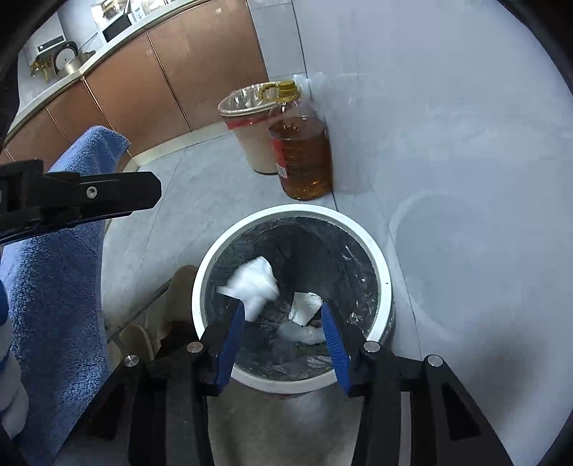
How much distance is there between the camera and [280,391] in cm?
18.9

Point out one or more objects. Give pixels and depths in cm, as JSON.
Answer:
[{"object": "blurred white tissue", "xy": [254, 280], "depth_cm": 32.8}]

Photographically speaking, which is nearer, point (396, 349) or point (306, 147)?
point (396, 349)

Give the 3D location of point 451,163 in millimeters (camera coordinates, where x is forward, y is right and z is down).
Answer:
(90, 95, -48)

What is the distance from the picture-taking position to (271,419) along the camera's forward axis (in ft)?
1.216

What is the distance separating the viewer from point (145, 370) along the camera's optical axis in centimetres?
6.0

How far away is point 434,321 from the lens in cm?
13.6

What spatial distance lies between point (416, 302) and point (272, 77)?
83.4cm

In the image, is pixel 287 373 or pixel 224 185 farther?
pixel 224 185

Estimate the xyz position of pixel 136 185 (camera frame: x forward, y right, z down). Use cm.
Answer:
(8.4, -7.0, -3.0)

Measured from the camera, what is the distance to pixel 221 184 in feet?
2.568

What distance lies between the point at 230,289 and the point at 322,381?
186 mm

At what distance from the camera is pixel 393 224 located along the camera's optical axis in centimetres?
21.0

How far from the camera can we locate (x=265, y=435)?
0.349 metres

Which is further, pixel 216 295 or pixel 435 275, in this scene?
pixel 216 295

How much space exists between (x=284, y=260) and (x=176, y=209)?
581 mm

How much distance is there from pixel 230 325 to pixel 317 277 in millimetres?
309

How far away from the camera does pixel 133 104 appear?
715 millimetres
